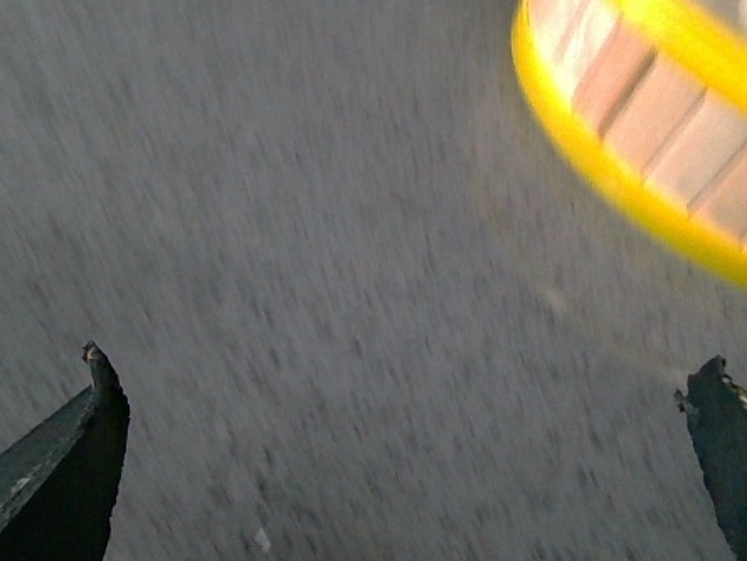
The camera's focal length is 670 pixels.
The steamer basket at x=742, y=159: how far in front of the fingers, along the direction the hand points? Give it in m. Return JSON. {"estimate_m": 0.103}
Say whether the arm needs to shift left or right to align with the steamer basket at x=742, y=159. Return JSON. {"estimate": "right"}
